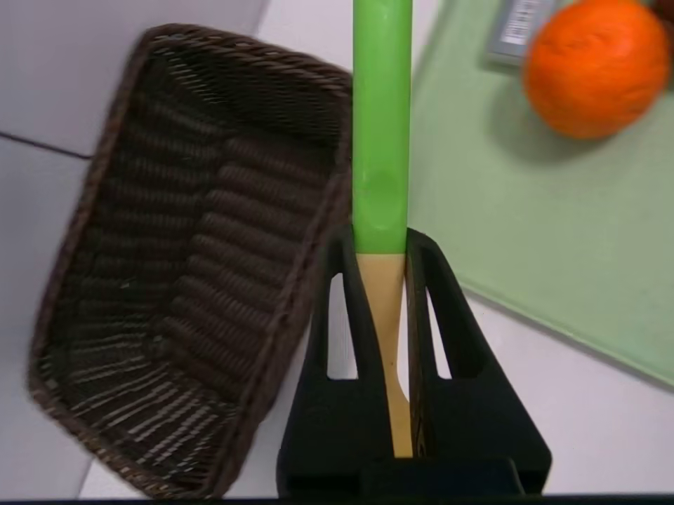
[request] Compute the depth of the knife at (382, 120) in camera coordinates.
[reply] 10.7 cm
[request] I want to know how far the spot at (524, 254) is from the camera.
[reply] 30.2 cm
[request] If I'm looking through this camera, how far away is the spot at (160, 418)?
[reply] 35.4 cm
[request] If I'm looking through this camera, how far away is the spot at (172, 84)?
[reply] 34.5 cm
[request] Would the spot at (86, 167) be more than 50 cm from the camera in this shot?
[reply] No
